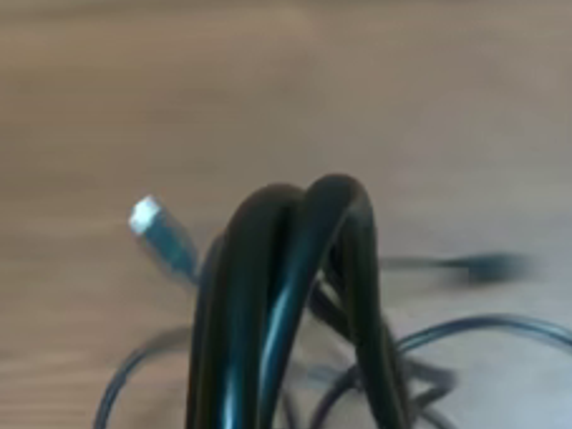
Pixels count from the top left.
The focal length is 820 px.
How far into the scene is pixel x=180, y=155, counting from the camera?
53.4 centimeters
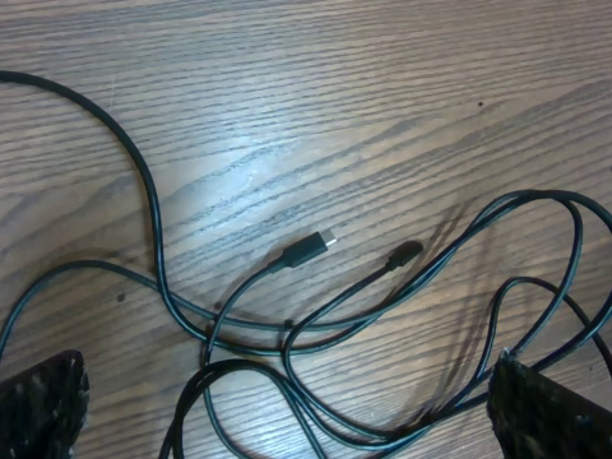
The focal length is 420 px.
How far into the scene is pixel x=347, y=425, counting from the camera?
27.1 centimeters
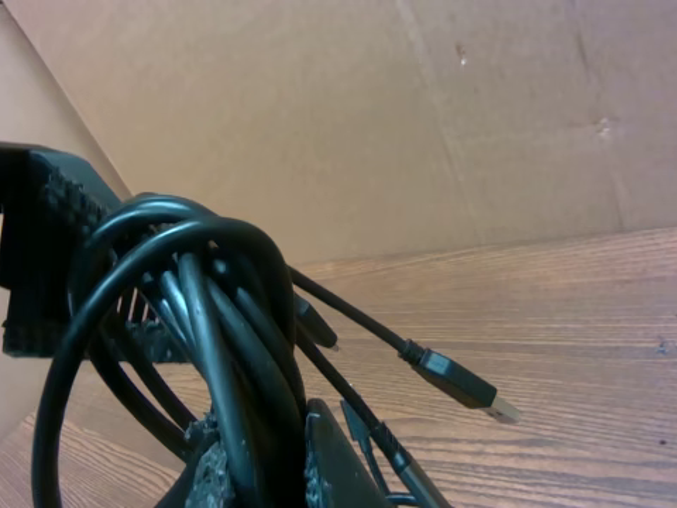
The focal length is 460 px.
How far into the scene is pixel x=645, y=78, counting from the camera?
41.3 centimeters
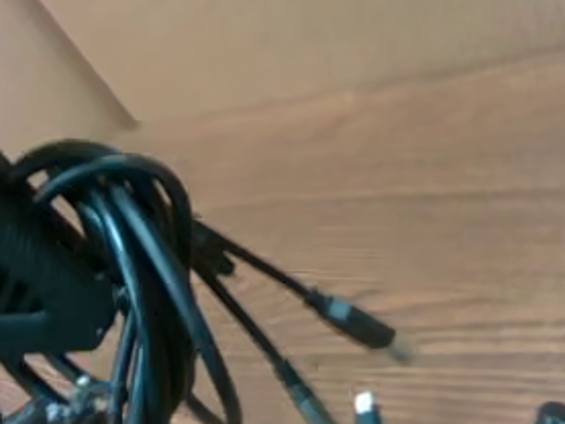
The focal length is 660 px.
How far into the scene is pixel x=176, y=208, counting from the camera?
15.8 centimeters
